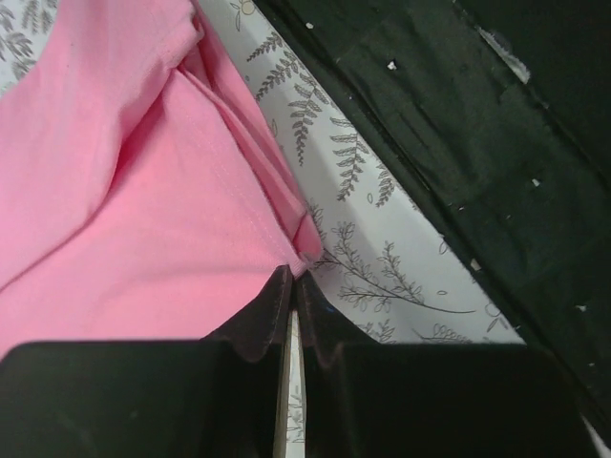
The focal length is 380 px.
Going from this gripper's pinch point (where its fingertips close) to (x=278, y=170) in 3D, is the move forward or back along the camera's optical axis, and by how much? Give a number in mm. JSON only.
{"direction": "forward", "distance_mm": 27}

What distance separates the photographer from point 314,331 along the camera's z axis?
8.5cm

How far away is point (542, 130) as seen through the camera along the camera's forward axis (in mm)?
170

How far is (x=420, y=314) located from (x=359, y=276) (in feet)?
0.114

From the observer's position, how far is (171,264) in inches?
8.23

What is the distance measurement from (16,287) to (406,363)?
0.288m

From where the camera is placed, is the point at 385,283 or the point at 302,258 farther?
the point at 385,283

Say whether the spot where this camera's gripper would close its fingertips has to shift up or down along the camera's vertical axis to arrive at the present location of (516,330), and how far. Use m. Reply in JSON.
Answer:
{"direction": "down", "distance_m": 0.028}

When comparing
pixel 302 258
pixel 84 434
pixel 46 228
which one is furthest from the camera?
pixel 46 228

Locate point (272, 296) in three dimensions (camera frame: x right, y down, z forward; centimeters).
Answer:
(-0.7, 1.9, 11.0)

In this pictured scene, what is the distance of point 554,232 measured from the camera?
0.553ft

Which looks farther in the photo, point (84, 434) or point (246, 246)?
point (246, 246)

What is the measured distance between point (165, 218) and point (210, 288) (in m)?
0.047

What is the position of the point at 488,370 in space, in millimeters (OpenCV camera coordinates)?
(16, 12, 32)

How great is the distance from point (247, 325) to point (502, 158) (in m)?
0.150

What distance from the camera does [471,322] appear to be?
17.6cm

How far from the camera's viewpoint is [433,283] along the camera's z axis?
7.15 inches

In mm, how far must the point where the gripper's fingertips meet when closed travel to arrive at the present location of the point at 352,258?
52

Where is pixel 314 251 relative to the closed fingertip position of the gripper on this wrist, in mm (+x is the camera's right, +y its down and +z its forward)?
(9, -9, 27)

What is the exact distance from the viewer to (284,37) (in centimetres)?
20.5

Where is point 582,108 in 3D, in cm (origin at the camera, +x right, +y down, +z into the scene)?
(12.7, -5.6, 16.5)

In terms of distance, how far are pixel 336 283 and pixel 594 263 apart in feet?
0.381

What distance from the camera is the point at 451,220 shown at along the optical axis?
7.12 inches

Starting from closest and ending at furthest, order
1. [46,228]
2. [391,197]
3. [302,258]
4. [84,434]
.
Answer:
[84,434], [302,258], [391,197], [46,228]

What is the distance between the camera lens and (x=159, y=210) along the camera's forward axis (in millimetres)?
209

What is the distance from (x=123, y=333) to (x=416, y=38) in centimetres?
23.2

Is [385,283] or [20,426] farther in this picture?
[385,283]
